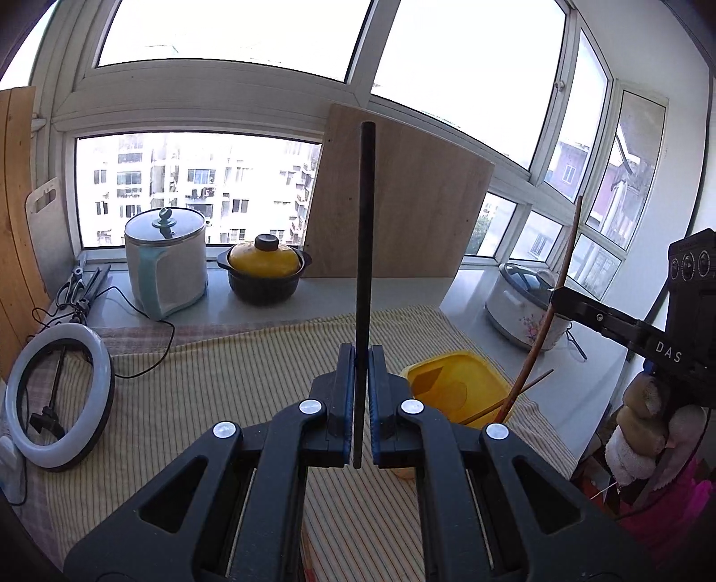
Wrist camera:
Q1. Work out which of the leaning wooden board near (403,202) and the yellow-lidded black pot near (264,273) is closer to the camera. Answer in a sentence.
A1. Of the leaning wooden board near (403,202) and the yellow-lidded black pot near (264,273), the lower depth value goes to the yellow-lidded black pot.

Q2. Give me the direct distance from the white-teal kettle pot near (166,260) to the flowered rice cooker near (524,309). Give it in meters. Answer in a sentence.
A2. The direct distance between the white-teal kettle pot near (166,260) and the flowered rice cooker near (524,309) works out to 0.759m.

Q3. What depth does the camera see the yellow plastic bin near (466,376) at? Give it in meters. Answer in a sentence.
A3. The z-distance from the camera to the yellow plastic bin near (466,376) is 0.350m.

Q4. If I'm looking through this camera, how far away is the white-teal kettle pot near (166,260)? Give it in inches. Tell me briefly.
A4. The depth of the white-teal kettle pot near (166,260) is 14.3in.

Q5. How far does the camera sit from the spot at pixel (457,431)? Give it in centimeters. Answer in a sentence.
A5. The spot at pixel (457,431) has a depth from the camera of 7.1cm.

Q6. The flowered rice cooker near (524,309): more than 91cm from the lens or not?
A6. No.

